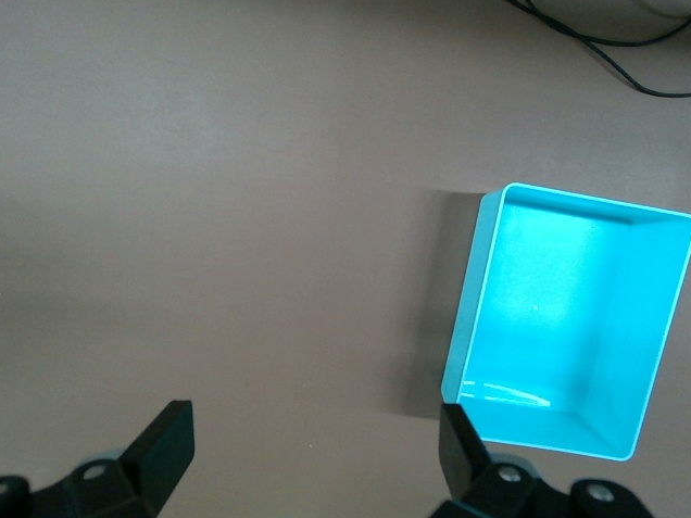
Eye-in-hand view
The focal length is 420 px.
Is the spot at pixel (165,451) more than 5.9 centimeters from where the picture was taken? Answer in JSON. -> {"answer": true}
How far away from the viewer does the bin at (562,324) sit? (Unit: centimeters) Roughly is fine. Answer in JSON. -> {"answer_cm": 61}
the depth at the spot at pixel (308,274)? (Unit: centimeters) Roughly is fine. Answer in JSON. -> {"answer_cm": 60}
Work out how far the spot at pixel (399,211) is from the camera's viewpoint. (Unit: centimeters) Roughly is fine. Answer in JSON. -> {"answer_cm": 59}
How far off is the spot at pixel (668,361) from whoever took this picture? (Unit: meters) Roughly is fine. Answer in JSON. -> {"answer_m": 0.62}
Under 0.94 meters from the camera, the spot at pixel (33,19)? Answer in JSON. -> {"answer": true}
